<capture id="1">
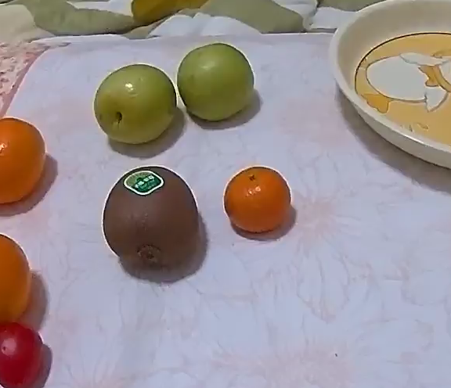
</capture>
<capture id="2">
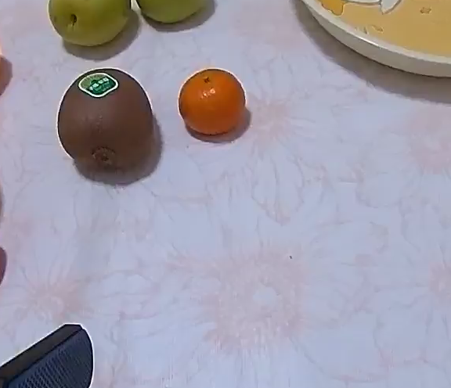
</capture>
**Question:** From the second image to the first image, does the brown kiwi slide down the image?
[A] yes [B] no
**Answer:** [A] yes

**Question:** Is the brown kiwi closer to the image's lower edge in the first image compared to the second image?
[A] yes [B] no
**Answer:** [A] yes

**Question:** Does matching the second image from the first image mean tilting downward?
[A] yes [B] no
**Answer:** [A] yes

